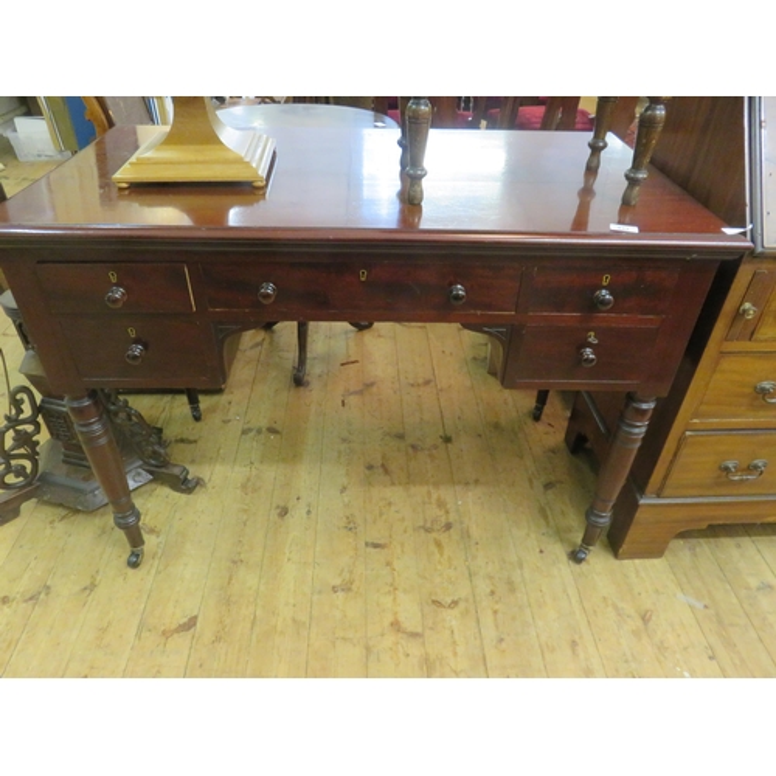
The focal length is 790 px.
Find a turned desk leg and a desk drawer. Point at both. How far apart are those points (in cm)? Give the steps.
Turned desk leg: pixel (107, 467), depth ≈ 153.0 cm
Desk drawer: pixel (363, 289), depth ≈ 131.1 cm
Gap in the image plane ≈ 59.4 cm
Depth gap = 153.0 − 131.1 = 21.9 cm
Total distance = √(gap in the image plane² + depth gap²) = √(59.4² + 21.9²) = 63.3 cm
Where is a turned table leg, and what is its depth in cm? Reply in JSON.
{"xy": [615, 469], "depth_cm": 154.2}
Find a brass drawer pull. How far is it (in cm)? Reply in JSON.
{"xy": [742, 477], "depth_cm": 156.5}
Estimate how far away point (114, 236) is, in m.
1.233
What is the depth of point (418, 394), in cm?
220.1
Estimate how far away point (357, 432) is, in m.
2.057
